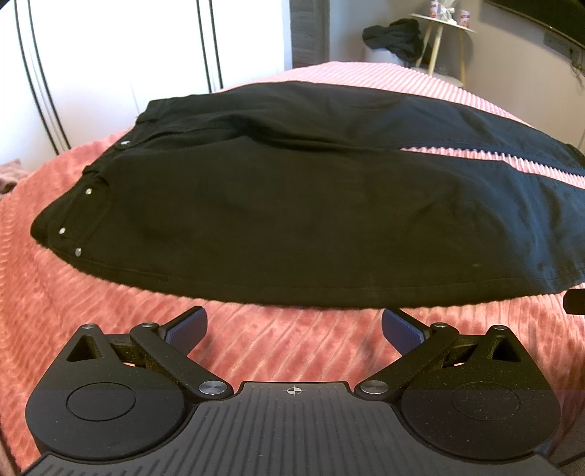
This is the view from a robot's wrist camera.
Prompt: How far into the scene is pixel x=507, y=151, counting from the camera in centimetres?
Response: 34.5cm

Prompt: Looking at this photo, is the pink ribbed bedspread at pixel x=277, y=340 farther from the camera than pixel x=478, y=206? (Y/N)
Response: N

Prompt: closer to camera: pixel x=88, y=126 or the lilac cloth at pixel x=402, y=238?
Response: No lilac cloth in view, so I can't say.

